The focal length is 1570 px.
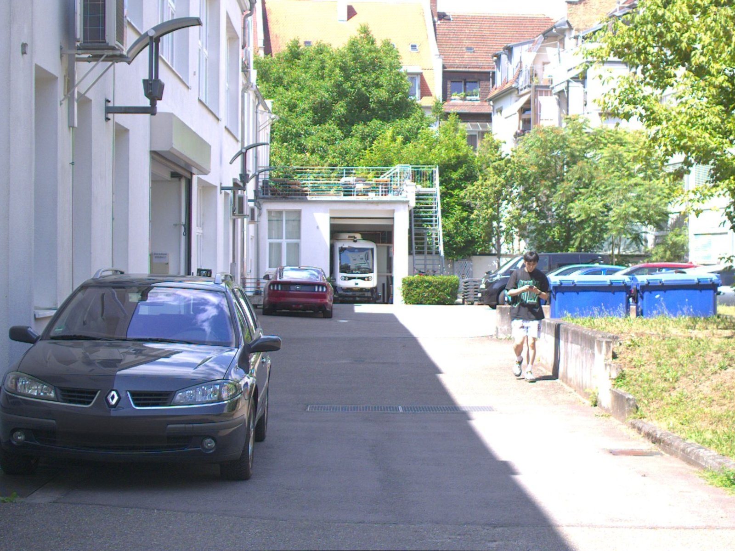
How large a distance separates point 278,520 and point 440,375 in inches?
490

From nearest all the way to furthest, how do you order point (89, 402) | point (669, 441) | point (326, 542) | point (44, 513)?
point (326, 542)
point (44, 513)
point (89, 402)
point (669, 441)

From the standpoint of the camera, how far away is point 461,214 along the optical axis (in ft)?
230

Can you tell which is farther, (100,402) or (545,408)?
(545,408)

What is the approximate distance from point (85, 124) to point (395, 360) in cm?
1107

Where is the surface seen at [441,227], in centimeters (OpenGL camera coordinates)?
(309, 196, -6542)

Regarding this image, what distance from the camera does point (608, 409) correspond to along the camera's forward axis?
58.3 ft

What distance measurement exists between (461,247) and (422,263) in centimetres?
192

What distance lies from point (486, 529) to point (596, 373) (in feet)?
31.9

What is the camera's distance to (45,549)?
8.56 meters

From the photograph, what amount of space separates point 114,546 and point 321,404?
31.3ft

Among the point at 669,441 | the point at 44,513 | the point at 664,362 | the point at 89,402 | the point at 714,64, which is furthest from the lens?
the point at 714,64

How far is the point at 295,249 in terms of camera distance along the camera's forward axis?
5968cm

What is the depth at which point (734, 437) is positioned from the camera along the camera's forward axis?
44.8 feet

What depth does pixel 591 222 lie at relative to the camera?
218ft

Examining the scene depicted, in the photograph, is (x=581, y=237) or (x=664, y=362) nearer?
(x=664, y=362)

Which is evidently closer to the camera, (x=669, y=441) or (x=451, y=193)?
(x=669, y=441)

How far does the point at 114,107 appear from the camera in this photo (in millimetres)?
18083

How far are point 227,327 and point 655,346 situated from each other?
235 inches

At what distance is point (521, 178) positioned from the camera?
6581cm

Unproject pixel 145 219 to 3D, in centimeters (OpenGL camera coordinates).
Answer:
(-304, 76, -2151)

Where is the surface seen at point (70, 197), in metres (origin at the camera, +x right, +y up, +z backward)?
(-2.92, 0.76, -15.41)

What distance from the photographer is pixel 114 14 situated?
15.3 meters
